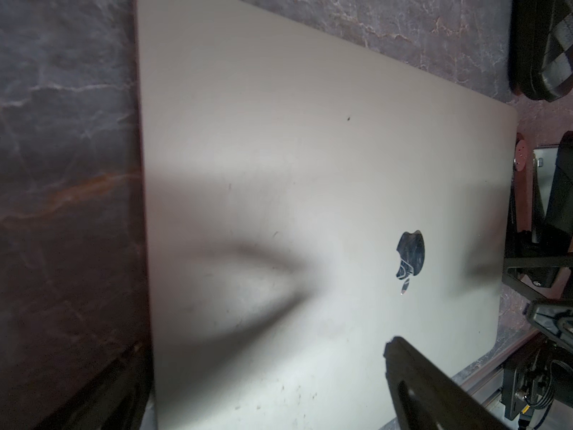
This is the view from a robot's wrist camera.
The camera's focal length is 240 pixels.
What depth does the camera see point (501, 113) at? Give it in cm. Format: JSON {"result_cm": 21.8}
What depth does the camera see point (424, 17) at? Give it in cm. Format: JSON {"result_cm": 16.9}
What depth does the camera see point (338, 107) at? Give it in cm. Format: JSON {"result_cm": 11.8}
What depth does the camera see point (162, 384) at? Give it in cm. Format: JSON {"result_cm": 8.8}
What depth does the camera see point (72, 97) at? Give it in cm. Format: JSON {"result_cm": 7.5}
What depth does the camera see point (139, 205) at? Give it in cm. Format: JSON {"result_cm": 8.8}
